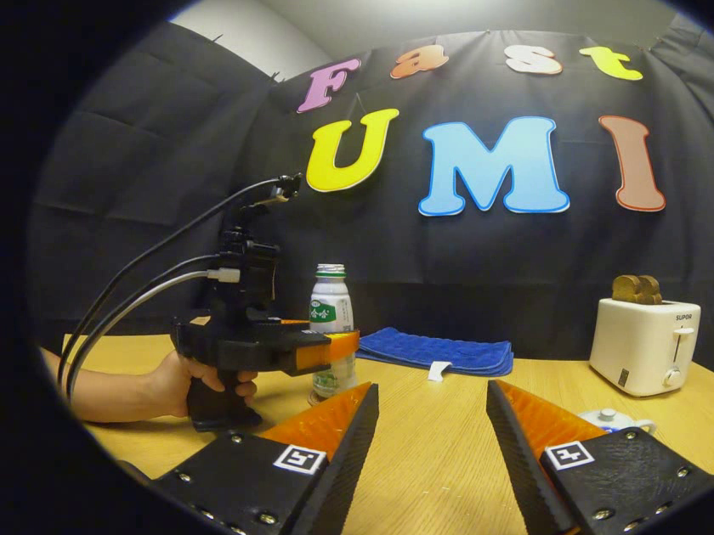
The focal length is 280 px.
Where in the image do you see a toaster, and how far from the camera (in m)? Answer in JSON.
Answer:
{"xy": [645, 345], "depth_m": 0.186}

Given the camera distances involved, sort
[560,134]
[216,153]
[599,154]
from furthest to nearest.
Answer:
[216,153]
[560,134]
[599,154]

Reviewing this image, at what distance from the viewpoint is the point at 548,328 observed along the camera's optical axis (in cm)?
46.4

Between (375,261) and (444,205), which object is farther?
(375,261)

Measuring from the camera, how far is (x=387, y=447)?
22.7cm

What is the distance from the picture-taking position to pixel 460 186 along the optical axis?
580mm

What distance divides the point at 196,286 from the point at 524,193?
1.03 m

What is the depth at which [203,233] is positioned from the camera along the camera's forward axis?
0.85m

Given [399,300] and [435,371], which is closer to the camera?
[435,371]

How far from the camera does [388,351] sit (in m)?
0.52

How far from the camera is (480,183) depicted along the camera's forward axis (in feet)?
1.80

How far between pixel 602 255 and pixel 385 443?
57.8 centimetres

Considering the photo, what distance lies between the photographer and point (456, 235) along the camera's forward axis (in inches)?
22.93

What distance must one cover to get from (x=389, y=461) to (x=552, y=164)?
69.4 centimetres

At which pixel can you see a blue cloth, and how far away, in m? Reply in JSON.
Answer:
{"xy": [434, 352], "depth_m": 0.508}

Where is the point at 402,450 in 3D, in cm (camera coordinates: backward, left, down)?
(-21.9, -3.3, 21.6)

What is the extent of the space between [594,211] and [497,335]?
0.40 m

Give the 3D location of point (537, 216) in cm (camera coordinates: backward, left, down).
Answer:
(-47.9, -38.3, -13.0)

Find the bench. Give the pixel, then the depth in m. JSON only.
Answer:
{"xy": [439, 475], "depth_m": 0.167}

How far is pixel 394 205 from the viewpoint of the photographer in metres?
0.67
